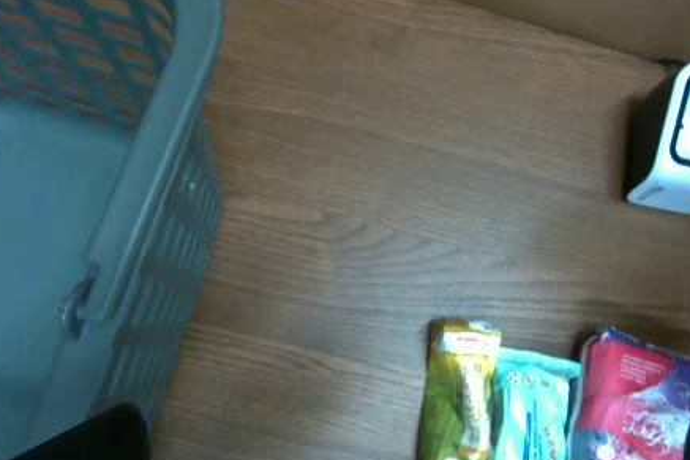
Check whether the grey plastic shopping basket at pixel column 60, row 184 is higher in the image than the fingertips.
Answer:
Yes.
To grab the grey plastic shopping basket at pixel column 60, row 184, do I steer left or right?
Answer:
Left, as far as I can tell.
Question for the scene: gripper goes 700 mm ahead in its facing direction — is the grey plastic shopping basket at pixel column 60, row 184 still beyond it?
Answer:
no
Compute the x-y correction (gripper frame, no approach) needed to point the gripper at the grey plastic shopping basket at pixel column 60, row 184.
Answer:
It's 291 mm left and 65 mm down.
